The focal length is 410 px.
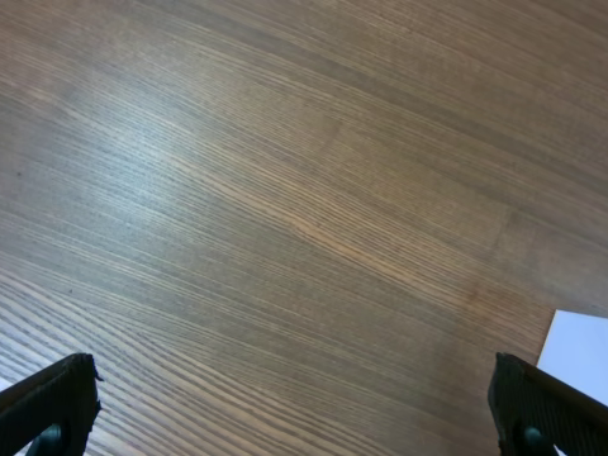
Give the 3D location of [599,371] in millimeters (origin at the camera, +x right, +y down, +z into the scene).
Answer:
(203, 99, 282)

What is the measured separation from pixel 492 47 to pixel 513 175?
0.114 meters

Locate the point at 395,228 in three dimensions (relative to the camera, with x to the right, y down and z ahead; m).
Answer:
(0.074, 0.001, 0.336)

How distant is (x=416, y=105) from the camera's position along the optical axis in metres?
0.348

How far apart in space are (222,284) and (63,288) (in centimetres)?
11.7

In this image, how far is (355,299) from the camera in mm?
328

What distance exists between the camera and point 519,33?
36.6cm

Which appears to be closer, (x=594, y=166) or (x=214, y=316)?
(x=214, y=316)

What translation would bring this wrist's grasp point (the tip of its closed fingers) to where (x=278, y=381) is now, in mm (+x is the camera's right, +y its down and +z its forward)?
(-17, 84, 220)

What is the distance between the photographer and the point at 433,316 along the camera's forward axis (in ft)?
1.096

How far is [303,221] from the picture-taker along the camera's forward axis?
328mm

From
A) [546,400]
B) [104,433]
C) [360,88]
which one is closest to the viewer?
[546,400]

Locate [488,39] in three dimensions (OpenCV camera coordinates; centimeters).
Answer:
(16.1, -16.5, 36.1)

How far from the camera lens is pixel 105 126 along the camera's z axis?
1.036ft

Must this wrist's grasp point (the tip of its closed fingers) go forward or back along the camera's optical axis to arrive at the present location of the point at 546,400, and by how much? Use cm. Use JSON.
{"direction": "back", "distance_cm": 2.0}

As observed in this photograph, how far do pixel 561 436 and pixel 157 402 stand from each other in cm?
29.5

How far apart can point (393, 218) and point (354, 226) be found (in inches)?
1.31

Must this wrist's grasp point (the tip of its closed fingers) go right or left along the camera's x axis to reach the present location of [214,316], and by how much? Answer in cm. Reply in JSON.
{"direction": "left", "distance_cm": 6.6}

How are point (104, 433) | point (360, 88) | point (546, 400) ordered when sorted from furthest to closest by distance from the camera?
point (360, 88), point (104, 433), point (546, 400)

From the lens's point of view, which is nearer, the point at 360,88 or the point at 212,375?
the point at 212,375

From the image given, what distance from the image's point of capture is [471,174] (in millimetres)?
349

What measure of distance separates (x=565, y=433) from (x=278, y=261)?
10.27 inches

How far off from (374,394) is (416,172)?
182mm

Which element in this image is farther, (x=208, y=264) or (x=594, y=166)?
(x=594, y=166)

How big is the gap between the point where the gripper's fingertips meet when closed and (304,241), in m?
0.233

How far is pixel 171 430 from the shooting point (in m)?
0.303

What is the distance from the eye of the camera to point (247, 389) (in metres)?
0.312
